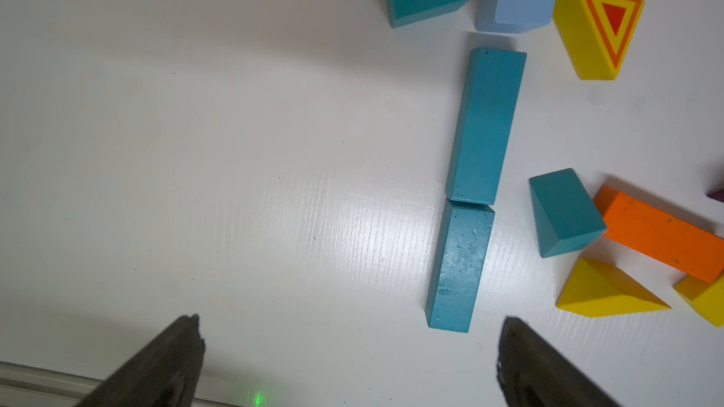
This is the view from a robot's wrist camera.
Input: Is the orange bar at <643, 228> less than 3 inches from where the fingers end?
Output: No
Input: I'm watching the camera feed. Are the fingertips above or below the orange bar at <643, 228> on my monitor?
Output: Below
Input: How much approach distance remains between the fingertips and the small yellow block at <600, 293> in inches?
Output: Around 3.0 inches
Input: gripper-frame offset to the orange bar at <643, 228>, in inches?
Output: Right by 7.5 inches, down by 1.5 inches, forward by 3.7 inches
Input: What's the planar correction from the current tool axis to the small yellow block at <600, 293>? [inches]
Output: Right by 6.3 inches, down by 2.8 inches
